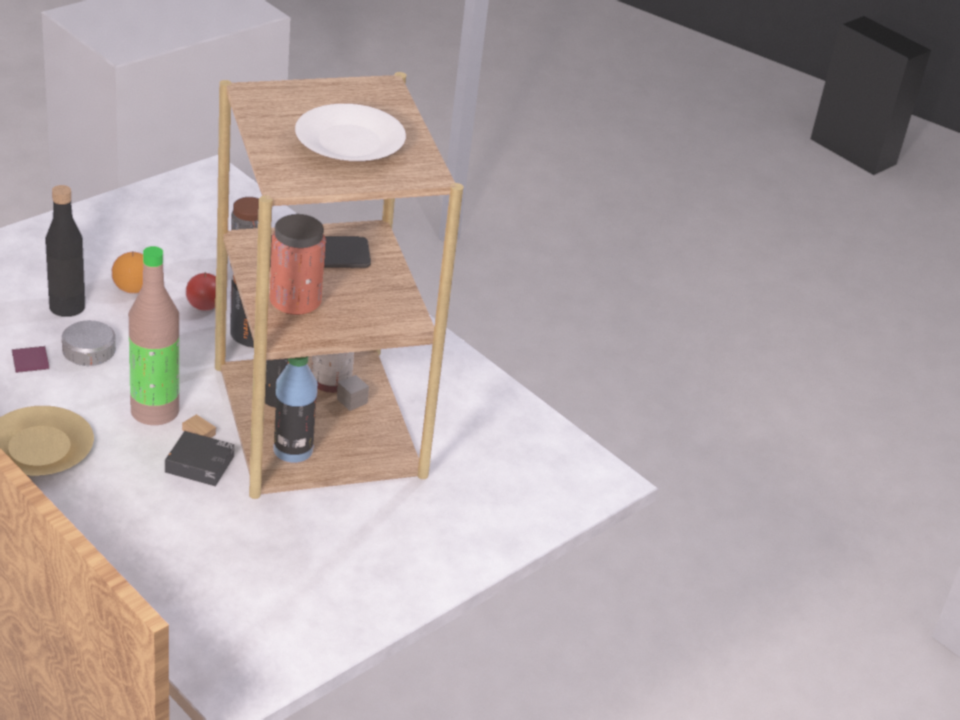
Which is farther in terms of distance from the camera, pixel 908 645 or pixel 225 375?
pixel 908 645

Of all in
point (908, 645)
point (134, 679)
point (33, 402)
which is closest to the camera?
point (134, 679)

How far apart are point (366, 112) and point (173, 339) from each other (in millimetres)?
467

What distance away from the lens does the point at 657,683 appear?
133.97 inches

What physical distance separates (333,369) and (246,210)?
0.377m

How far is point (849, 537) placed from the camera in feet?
12.499

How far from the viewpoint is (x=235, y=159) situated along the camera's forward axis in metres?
4.182

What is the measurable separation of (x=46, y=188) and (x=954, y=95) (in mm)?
2785

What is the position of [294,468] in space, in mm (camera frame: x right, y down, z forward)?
(-281, 165, 2572)

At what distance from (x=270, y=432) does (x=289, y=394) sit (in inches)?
5.87

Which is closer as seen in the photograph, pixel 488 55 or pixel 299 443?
pixel 299 443

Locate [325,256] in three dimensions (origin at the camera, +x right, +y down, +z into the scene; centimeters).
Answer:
(-23.3, -15.6, 255.9)

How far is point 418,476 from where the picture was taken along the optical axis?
8.536 feet

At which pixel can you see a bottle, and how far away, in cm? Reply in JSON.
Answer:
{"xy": [154, 347], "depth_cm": 253.9}

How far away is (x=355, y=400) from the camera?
268.7 centimetres

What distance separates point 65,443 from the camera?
8.438 ft

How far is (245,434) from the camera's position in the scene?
262.1 centimetres

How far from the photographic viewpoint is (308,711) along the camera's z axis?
10.662 ft
